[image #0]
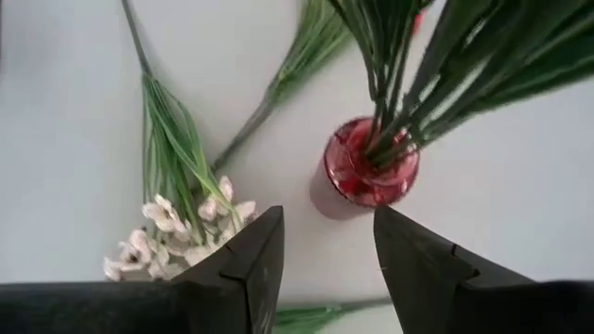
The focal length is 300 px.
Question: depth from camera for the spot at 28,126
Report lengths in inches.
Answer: 10.4

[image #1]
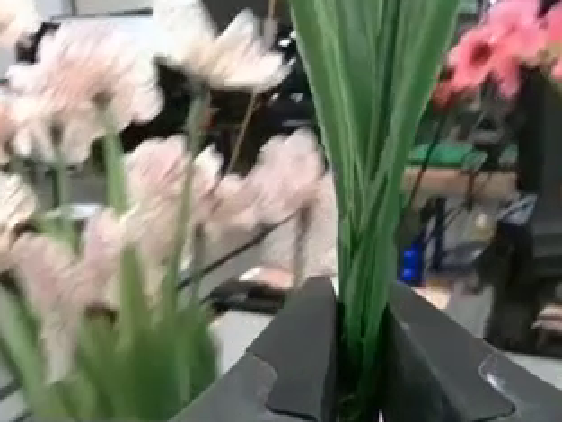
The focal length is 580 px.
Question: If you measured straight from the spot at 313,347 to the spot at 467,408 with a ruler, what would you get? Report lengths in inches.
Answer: 0.9

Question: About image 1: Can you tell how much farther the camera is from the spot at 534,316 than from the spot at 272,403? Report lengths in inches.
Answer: 21.5

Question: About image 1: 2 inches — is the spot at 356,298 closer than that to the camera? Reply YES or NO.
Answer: NO

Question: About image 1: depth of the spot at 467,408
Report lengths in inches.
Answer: 2.4

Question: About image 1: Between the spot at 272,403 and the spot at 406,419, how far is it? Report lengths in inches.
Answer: 1.0

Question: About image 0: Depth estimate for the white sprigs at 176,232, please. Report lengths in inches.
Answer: 8.8

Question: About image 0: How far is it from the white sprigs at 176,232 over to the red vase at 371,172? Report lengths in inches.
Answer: 6.2

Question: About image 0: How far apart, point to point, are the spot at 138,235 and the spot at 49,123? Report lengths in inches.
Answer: 5.6

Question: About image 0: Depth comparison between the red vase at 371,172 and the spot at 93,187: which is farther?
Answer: spot at 93,187

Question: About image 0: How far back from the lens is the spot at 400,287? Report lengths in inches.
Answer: 3.3

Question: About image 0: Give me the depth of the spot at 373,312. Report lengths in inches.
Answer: 9.3

